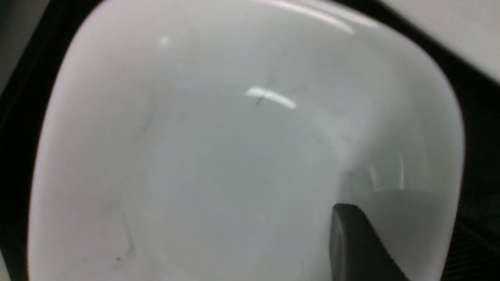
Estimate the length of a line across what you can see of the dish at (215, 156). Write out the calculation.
Real size ≈ 14.6 cm
Opposite edges: (40, 140), (463, 140)
Size in pixels = 463 - 40 = 423 px
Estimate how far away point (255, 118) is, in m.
0.14
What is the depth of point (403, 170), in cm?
11.9
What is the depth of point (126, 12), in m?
0.12
